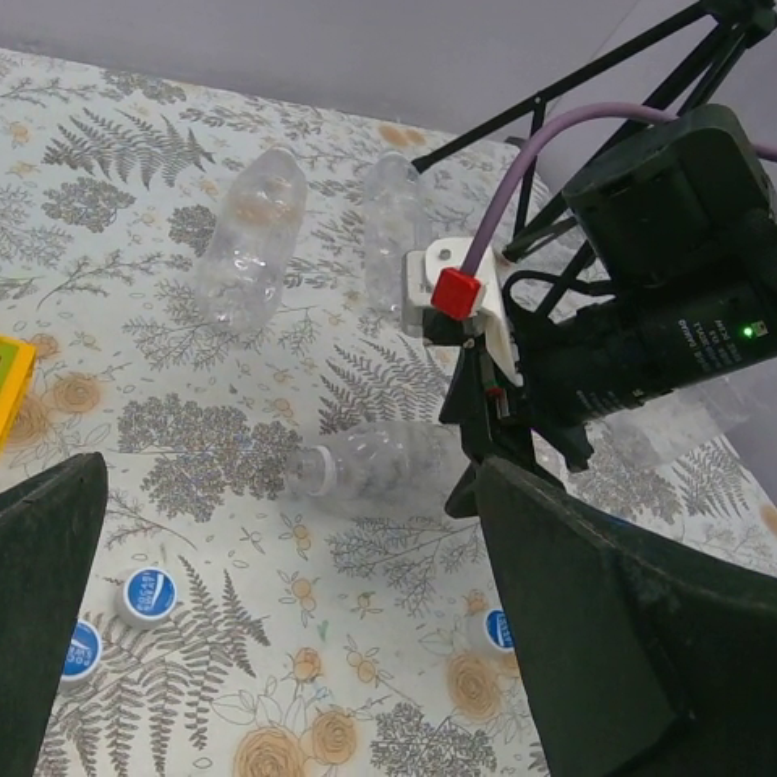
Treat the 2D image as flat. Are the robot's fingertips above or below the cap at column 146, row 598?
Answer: above
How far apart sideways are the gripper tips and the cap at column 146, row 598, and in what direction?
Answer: 78 mm left
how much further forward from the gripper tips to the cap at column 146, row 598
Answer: 47 mm
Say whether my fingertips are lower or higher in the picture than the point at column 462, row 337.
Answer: lower
